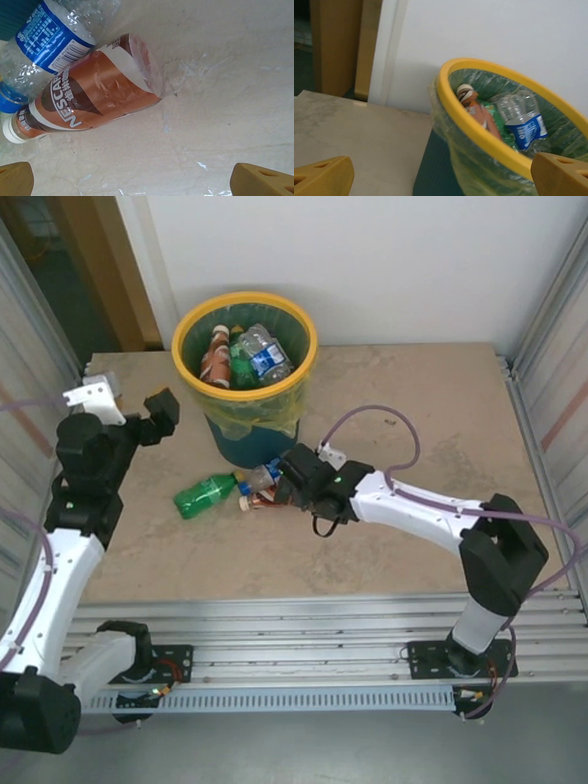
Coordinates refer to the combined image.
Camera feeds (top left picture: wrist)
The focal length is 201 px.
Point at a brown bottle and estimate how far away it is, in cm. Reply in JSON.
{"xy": [96, 93], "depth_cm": 13.9}
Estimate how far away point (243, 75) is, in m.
0.17
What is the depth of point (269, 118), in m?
0.16
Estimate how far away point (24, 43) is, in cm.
16.2
